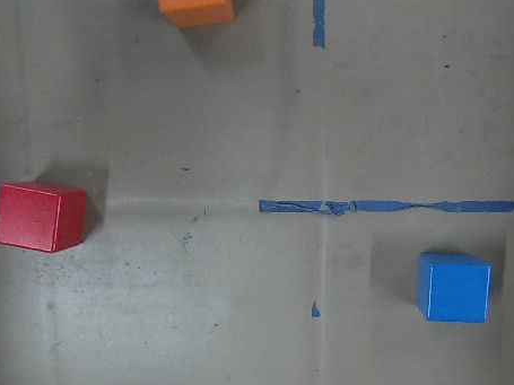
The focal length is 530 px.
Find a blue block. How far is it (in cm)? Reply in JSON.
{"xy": [452, 295], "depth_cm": 42.3}
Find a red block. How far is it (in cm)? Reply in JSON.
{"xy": [41, 217], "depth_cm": 41.6}
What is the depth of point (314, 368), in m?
0.488
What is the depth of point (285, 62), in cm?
44.3
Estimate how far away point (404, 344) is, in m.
0.485
